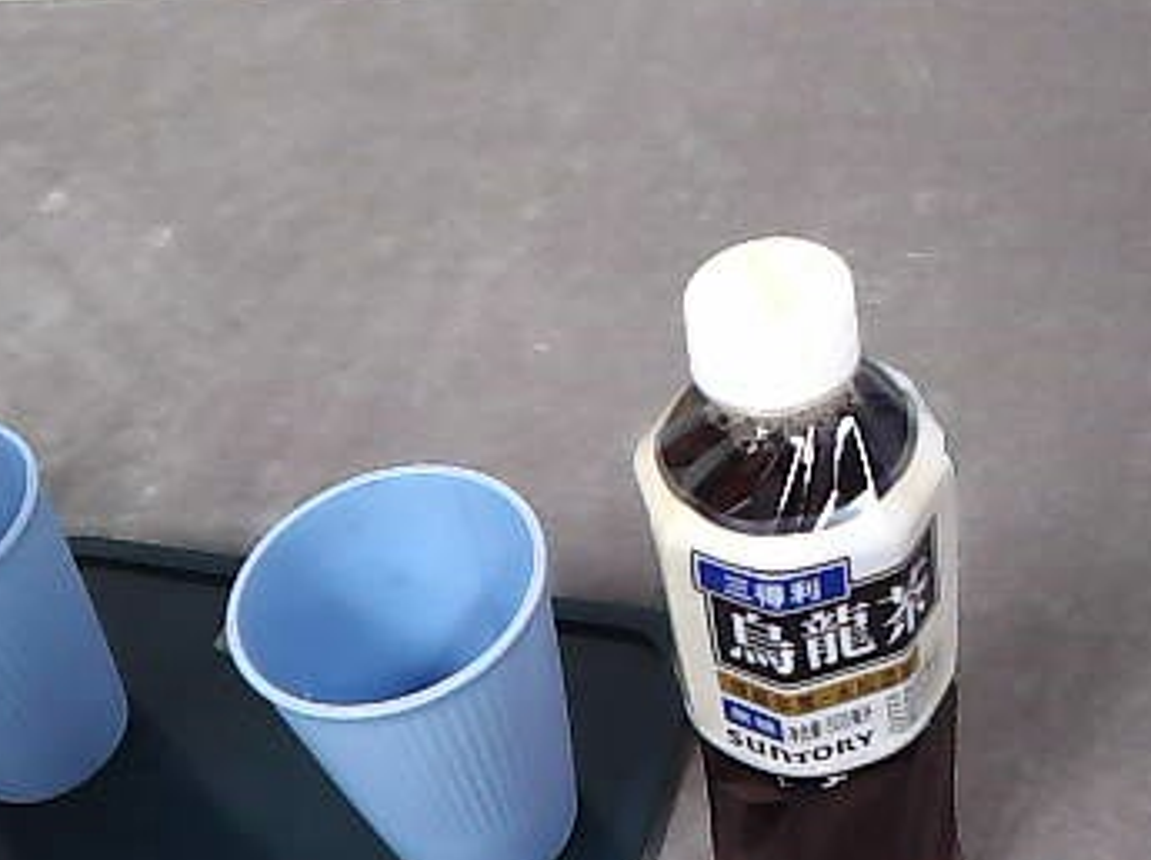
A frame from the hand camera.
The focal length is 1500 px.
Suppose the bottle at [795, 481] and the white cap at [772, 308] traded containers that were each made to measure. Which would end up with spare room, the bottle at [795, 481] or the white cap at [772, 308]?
the white cap
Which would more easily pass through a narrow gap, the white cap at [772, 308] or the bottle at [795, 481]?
the white cap
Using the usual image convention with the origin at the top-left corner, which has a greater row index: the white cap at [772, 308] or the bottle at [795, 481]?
the bottle
